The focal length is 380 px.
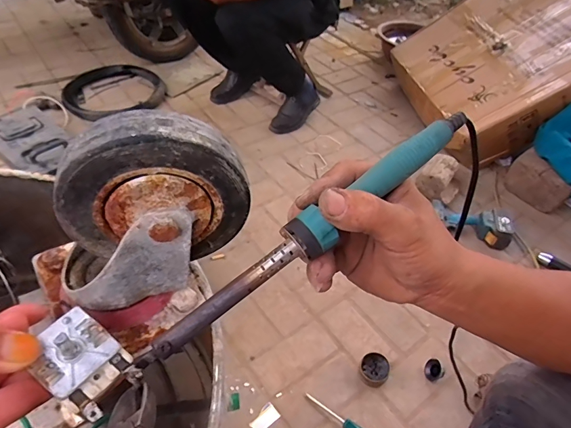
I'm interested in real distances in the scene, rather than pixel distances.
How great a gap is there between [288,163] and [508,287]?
1.09 meters

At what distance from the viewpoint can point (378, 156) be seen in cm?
137.4

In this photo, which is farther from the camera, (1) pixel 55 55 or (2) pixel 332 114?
(1) pixel 55 55

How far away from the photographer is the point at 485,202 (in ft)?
3.85

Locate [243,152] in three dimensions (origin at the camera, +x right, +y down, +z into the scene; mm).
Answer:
(-141, -210, 1328)

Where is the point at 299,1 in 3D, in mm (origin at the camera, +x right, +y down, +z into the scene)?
(45, -659, 1216)

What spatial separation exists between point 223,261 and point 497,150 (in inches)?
38.80

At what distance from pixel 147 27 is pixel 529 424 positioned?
5.911 ft

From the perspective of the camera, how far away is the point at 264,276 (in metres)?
0.21

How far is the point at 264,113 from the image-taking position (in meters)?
1.51

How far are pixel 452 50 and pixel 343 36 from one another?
31.54 inches

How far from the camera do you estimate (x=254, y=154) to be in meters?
1.33

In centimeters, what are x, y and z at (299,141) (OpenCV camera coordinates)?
(5.3, -26.6, 141.2)

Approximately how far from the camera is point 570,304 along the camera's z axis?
0.28 metres

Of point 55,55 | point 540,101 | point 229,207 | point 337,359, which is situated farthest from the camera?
point 55,55

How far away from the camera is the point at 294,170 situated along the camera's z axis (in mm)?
1304

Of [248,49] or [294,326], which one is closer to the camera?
[294,326]

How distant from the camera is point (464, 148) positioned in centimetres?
122.2

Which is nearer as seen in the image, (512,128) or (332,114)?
(512,128)

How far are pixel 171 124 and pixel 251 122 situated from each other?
1.33 meters

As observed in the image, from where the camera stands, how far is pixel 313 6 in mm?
1236

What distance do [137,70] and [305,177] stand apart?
0.88m

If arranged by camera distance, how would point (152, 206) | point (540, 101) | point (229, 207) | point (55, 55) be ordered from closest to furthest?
1. point (152, 206)
2. point (229, 207)
3. point (540, 101)
4. point (55, 55)
